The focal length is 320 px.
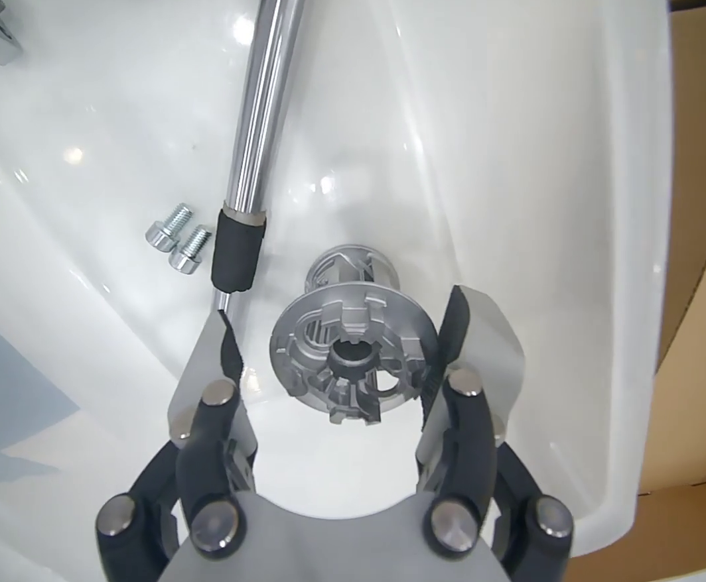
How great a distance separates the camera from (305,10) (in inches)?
4.34

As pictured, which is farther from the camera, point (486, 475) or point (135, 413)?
point (135, 413)

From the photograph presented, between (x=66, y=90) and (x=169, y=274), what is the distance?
88 mm

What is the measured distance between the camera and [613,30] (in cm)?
11.0

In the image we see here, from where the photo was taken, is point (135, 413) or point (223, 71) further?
point (135, 413)

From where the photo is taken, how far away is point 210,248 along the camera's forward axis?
0.509 ft

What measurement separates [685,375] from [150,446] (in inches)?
14.72

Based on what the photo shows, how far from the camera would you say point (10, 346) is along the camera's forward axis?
0.18m

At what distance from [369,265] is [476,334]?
64 mm

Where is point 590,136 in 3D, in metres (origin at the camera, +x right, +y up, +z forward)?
(0.100, 0.065, 0.129)

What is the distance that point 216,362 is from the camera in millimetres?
96

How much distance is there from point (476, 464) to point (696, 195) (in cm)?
17.3

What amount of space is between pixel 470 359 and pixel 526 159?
9.8cm

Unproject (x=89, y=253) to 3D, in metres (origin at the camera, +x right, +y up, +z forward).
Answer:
(-0.132, 0.018, 0.153)

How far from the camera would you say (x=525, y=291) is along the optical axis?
167 millimetres

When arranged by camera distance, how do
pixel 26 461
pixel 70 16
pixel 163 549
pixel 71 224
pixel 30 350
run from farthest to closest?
pixel 26 461, pixel 30 350, pixel 71 224, pixel 70 16, pixel 163 549

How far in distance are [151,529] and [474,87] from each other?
0.17m

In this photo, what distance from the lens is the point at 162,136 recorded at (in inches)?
5.10

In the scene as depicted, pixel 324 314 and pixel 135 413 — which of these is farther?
pixel 135 413

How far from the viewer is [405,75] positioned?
0.394 feet

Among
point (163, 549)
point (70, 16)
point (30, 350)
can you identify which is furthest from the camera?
point (30, 350)

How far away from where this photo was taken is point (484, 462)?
0.07 m

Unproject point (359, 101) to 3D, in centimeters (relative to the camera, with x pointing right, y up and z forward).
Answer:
(0.2, 7.5, 12.5)
